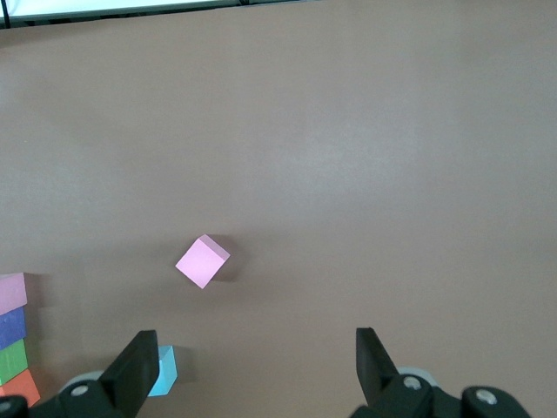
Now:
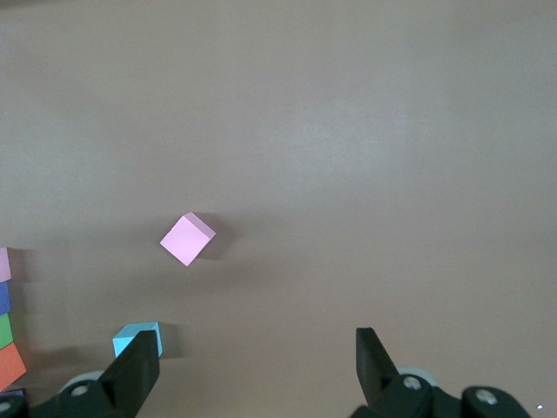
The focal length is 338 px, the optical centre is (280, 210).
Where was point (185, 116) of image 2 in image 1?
[199, 140]
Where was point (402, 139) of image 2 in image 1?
[413, 158]
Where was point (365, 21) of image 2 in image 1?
[372, 44]
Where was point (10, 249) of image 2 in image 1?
[26, 274]
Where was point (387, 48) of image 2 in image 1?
[395, 69]
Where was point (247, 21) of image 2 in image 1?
[258, 47]
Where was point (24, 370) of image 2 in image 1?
[38, 398]
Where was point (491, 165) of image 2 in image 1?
[503, 180]
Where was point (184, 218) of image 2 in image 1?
[198, 240]
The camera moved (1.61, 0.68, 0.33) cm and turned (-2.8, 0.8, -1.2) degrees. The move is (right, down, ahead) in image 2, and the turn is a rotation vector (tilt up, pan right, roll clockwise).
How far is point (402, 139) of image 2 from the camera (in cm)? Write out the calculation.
Same point in image 1: (413, 158)
Lens distortion: small
Corrected for the turn = (413, 158) rotated by (2.8, -0.8, 1.2) degrees = (410, 144)
Shift in x = 410 - 402 = 8 px, too small to triangulate
Depth by eye: about 59.0 cm
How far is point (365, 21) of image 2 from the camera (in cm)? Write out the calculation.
Same point in image 1: (372, 44)
Lens distortion: small
Corrected for the turn = (372, 44) rotated by (2.8, -0.8, 1.2) degrees = (373, 26)
Shift in x = 373 - 365 = 8 px, too small to triangulate
Depth by eye: about 57.0 cm
